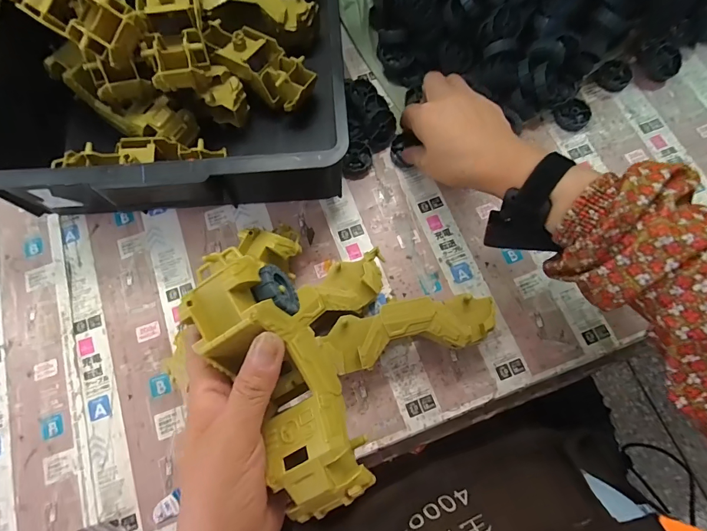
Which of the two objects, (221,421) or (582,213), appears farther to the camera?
(582,213)

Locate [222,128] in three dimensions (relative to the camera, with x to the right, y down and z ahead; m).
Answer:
(-0.153, -0.161, 0.447)

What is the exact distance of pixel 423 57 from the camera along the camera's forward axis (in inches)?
17.91

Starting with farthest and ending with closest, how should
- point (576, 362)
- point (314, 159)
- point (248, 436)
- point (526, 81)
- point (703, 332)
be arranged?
1. point (526, 81)
2. point (576, 362)
3. point (314, 159)
4. point (703, 332)
5. point (248, 436)

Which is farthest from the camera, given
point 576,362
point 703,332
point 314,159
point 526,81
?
point 526,81

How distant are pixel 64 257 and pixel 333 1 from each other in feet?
1.271

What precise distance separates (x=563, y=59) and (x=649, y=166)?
0.215m

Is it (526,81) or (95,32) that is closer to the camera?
(95,32)

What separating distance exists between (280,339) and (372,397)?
0.170m

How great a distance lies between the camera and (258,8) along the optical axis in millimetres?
452

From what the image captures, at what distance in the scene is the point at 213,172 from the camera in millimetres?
324

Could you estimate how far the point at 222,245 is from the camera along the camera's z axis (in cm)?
41.6

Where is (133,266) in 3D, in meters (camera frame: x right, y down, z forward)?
(-0.235, 0.002, 0.407)

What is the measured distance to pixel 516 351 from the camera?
37.6cm

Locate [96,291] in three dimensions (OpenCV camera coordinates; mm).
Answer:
(-268, 27, 398)

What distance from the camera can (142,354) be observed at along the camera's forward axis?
0.380m

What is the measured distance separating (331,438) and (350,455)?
4.0 centimetres

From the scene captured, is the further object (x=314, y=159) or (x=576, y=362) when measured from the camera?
(x=576, y=362)

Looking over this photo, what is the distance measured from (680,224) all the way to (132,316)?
0.469m

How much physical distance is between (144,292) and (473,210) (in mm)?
364

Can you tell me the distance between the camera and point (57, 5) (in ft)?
1.141

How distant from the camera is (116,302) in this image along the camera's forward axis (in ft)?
1.290

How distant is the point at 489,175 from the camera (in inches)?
12.13
